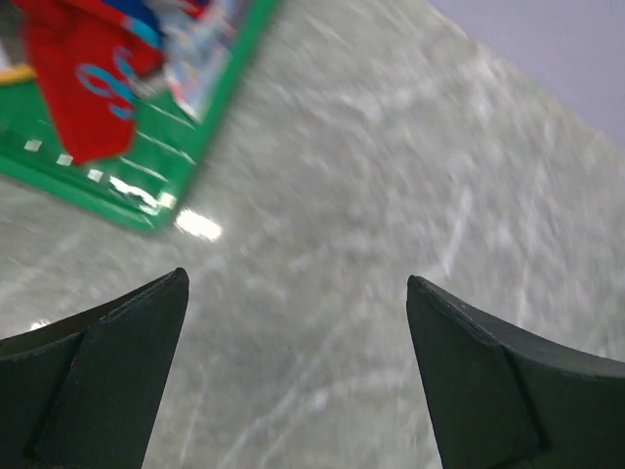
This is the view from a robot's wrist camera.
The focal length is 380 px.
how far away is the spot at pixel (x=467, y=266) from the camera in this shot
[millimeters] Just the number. 430
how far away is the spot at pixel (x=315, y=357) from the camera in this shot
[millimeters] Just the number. 374
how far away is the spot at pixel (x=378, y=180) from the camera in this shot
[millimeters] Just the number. 402
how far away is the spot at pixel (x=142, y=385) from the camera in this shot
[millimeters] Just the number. 111
